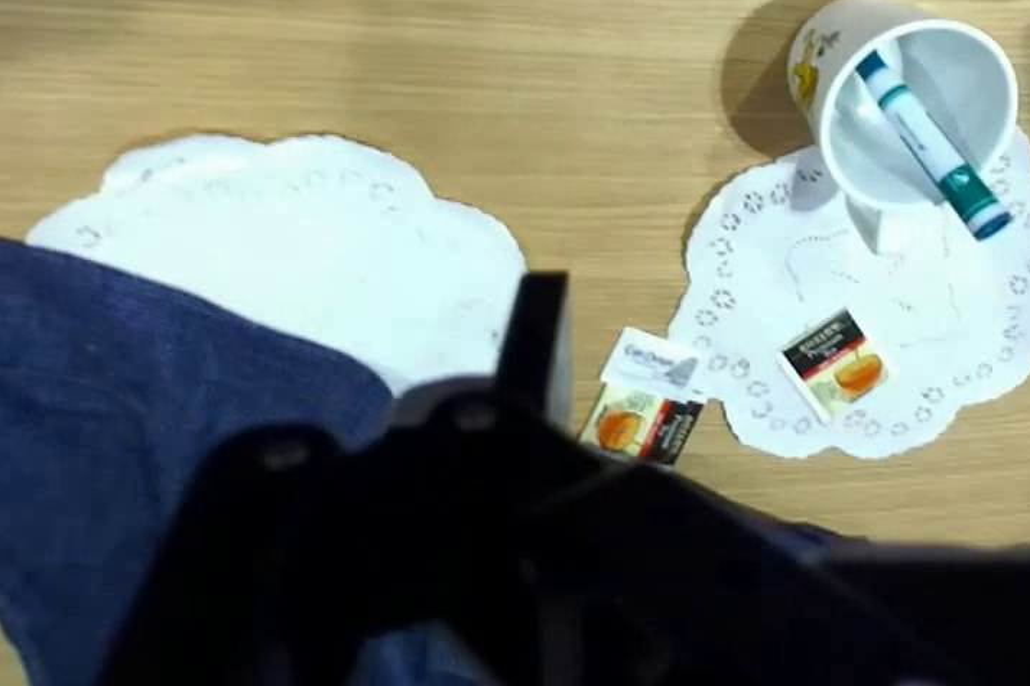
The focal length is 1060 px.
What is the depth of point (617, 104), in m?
0.547
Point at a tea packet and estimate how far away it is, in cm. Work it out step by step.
Location: (835, 364)
Opposite edges: (802, 388), (868, 343)
Apparent span = sqrt((868 - 802)^2 + (388 - 343)^2) = 80 px
Real span ≈ 4.8 cm
Depth = focal length * real span / apparent span = 1060 * 4.8 / 80 = 63.6 cm
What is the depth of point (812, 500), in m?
0.683
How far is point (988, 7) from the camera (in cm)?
56.5
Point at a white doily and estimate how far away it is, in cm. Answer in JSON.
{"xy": [893, 321], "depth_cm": 63.6}
